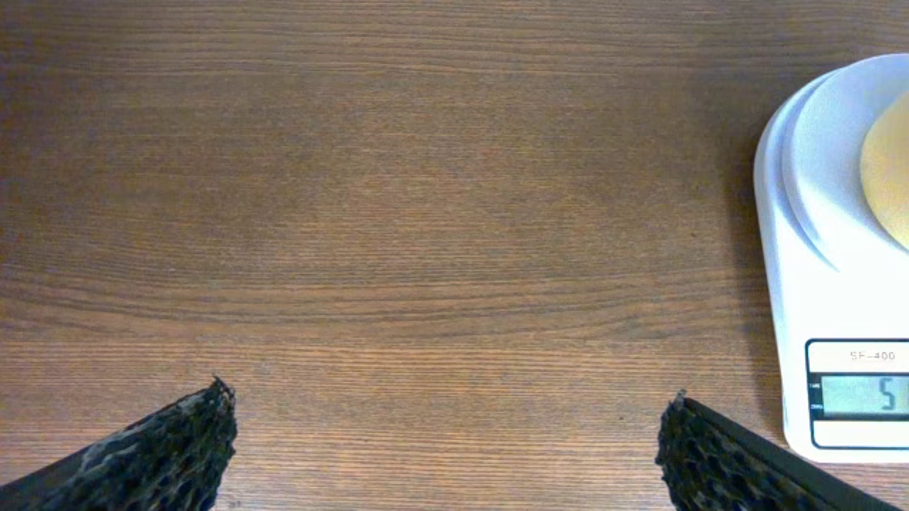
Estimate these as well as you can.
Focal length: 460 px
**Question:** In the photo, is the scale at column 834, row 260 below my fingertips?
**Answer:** no

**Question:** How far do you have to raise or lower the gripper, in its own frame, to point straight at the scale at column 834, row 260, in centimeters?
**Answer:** down by 3.5 centimeters

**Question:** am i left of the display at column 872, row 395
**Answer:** yes

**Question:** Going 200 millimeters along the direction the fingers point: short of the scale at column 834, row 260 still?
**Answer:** no

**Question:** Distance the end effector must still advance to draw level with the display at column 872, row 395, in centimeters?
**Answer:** 10.9 centimeters

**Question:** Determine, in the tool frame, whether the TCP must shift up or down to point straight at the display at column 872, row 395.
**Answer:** down

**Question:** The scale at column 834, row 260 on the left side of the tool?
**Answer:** no

